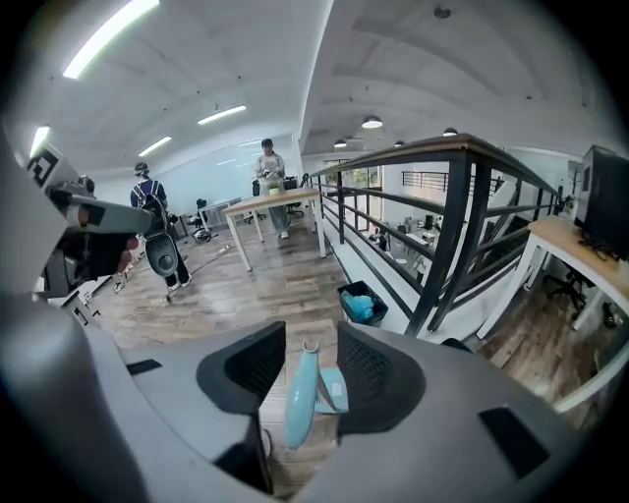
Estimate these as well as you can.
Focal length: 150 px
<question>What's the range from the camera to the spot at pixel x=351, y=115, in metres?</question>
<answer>4.279 metres.</answer>
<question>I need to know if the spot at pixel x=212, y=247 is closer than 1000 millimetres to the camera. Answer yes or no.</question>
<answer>No.</answer>
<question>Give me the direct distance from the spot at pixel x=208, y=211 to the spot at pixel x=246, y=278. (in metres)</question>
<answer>4.183 metres.</answer>
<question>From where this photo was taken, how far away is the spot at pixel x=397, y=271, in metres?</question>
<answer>0.713 metres.</answer>
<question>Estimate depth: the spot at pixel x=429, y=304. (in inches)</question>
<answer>19.3 inches.</answer>
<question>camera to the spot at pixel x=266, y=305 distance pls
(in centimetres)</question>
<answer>117.8 centimetres.</answer>
